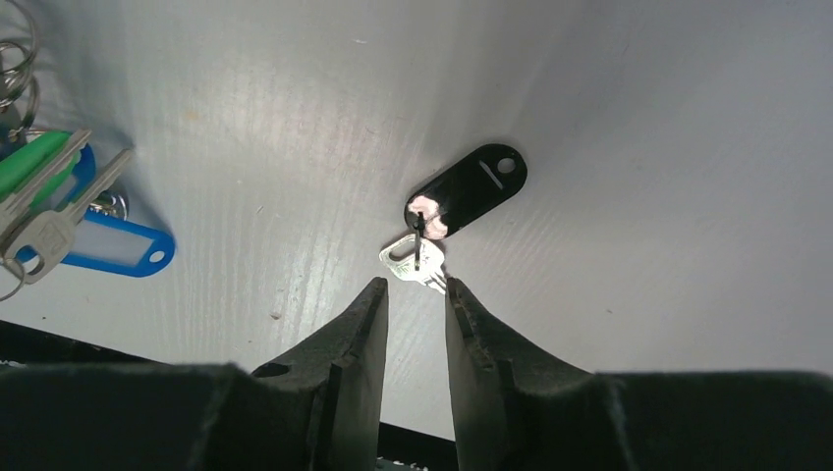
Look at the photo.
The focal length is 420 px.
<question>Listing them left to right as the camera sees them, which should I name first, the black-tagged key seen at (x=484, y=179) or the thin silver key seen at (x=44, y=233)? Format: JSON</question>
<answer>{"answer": "the thin silver key"}</answer>
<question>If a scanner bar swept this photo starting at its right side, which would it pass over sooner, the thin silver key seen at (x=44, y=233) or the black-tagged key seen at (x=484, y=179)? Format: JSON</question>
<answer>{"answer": "the black-tagged key"}</answer>
